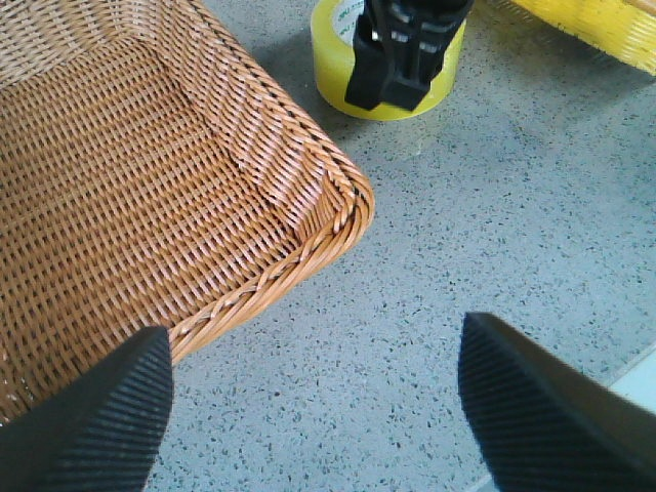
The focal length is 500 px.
Question: Let me know the depth of pixel <263, 321>.
A. 29.2 centimeters
B. 45.1 centimeters
Answer: A. 29.2 centimeters

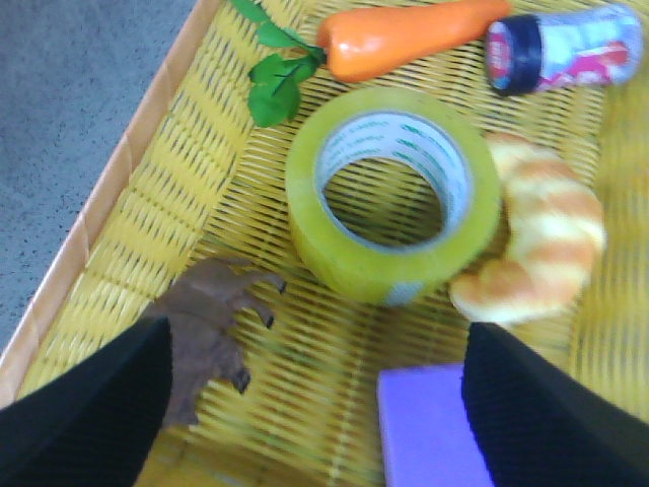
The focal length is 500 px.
Question: Let me know the depth of the small dark-capped jar at <562, 46>.
A. 44.3 centimeters
B. 20.1 centimeters
C. 29.8 centimeters
Answer: C. 29.8 centimeters

